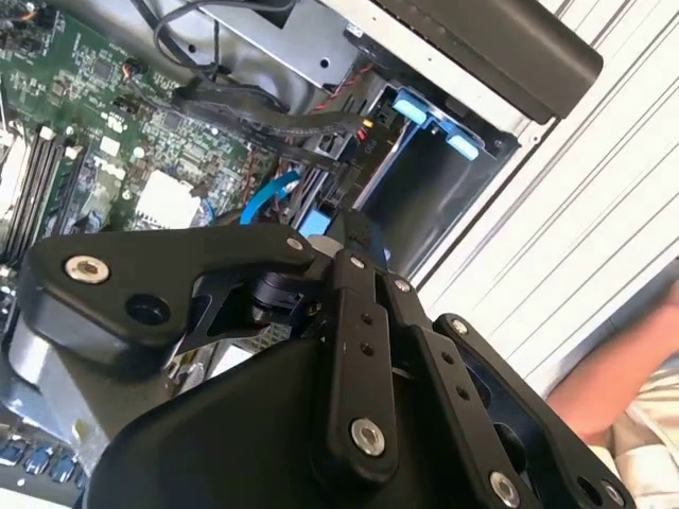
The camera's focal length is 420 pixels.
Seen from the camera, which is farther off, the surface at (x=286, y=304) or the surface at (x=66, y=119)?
The surface at (x=66, y=119) sits farther back.
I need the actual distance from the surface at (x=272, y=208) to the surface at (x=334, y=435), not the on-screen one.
About 221 mm.
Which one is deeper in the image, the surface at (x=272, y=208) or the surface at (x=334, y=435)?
Probably the surface at (x=272, y=208).
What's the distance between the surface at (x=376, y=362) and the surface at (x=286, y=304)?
roughly 37 mm
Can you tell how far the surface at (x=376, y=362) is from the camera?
Looks like 81 mm.
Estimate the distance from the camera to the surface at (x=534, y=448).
Roughly 89 mm from the viewpoint.
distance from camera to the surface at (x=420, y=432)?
Depth: 79 mm.
